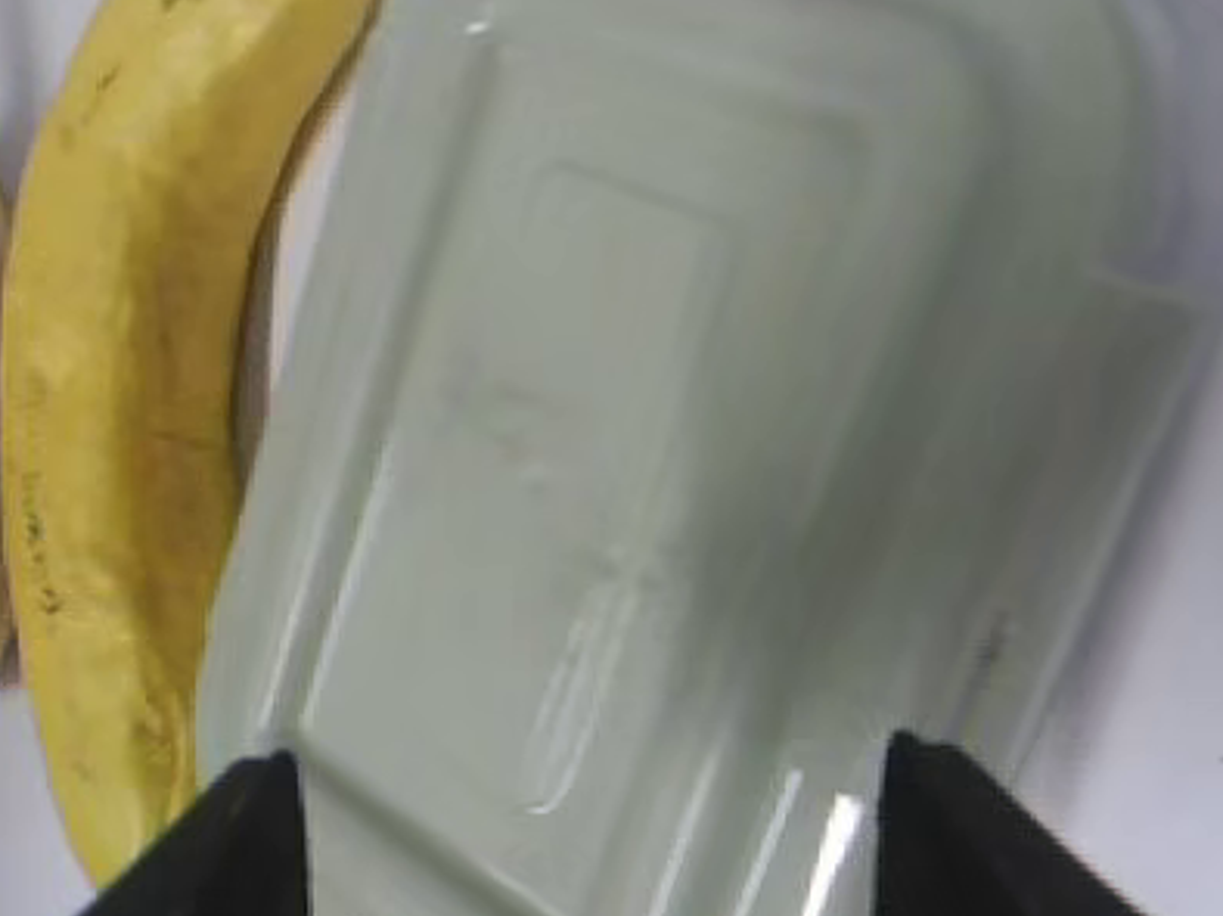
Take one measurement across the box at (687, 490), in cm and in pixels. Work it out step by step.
Actual span ≈ 10.5 cm
Edges: (284, 381), (1090, 599)
Apparent span = √((1090 - 284)² + (599 - 381)²) = 835 px
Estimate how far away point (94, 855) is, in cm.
27.5
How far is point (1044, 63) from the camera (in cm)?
14.3
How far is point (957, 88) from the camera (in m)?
0.146
